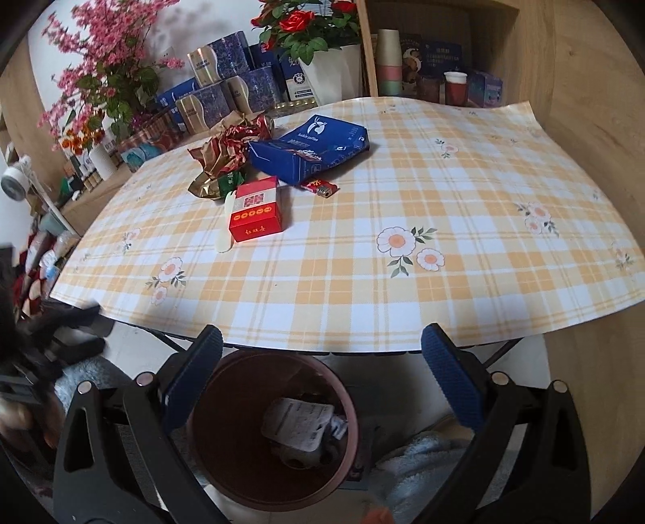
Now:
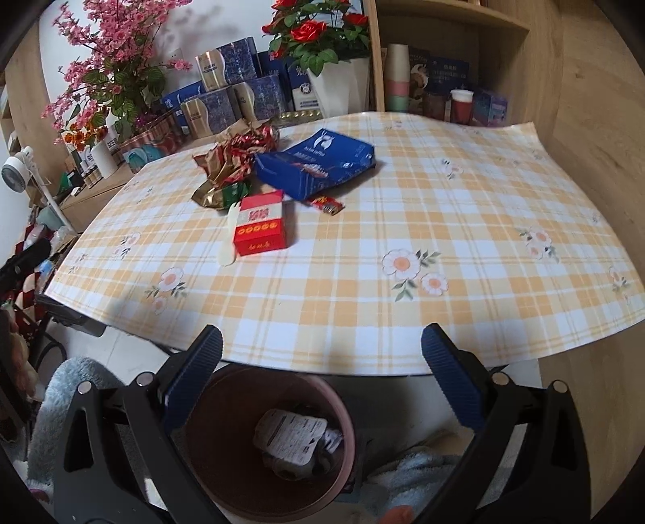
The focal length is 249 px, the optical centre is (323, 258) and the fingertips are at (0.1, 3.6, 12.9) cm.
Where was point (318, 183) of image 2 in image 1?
[311, 166]
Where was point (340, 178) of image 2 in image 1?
[334, 161]
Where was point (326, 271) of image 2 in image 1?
[321, 252]
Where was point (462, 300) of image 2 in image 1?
[459, 276]
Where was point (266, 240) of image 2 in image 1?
[261, 224]
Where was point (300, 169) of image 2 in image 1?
[293, 154]
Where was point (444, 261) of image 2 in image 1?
[440, 237]
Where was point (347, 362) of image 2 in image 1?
[343, 340]
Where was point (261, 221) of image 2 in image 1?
[256, 206]
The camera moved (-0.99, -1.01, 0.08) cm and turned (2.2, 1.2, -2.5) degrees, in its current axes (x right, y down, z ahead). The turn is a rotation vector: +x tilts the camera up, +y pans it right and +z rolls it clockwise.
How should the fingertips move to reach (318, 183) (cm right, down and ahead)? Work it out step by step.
Match in image 1: (311, 166)
Lens distortion: small
With the camera's turn undone = (311, 166) rotated by (-2.2, -1.2, 2.5) degrees = (310, 176)
Parallax in x = 310 - 318 = -8 px, too small to triangulate
Estimated depth ≈ 29.7 cm
Right of the camera ≈ -0.6 cm
Down from the camera ≈ -9.2 cm
Offset = (right, down, depth) - fingertips = (-0.6, -9.2, 29.7) - (0.1, 3.6, 12.9) = (-0.7, -12.8, 16.8) cm
Would the fingertips close on that exact spot? no
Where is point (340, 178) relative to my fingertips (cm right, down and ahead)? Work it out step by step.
Match in image 1: (334, 161)
Lens distortion: small
With the camera's turn undone = (334, 161) rotated by (-2.2, -1.2, 2.5) degrees = (333, 172)
Parallax in x = 333 - 340 = -7 px, too small to triangulate
Estimated depth ≈ 31.7 cm
Right of the camera ≈ 2.3 cm
Down from the camera ≈ -10.6 cm
Offset = (right, down, depth) - fingertips = (2.3, -10.6, 31.7) - (0.1, 3.6, 12.9) = (2.2, -14.2, 18.8) cm
Would the fingertips close on that exact spot? no
